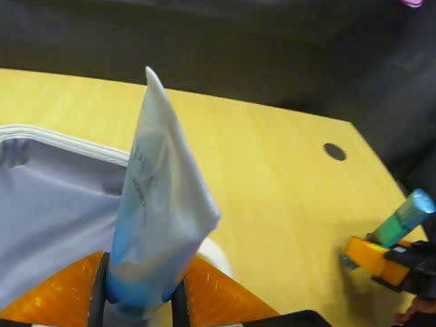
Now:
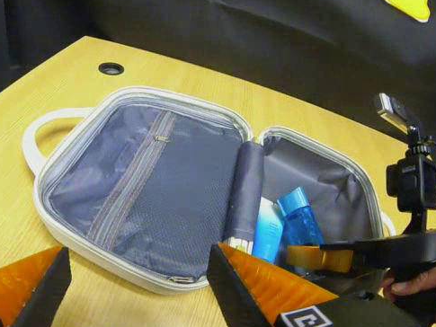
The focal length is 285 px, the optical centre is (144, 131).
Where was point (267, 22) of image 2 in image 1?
[60, 0]
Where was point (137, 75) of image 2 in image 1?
out of view
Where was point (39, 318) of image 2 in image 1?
on the gripper
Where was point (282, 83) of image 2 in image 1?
[103, 69]
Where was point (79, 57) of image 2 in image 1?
out of view
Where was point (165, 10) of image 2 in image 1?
out of view
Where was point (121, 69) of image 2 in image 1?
out of view
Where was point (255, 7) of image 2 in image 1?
out of view
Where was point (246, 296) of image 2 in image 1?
on the gripper
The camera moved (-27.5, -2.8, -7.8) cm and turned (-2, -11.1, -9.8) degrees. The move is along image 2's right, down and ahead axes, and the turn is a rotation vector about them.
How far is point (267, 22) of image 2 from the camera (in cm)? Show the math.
Same point in image 1: (60, 0)
Lens distortion: too large to triangulate
Estimated depth ≈ 52.2 cm
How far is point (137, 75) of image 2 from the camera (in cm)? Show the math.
Same point in image 1: out of view, so can't triangulate
Estimated depth ≈ 56.7 cm
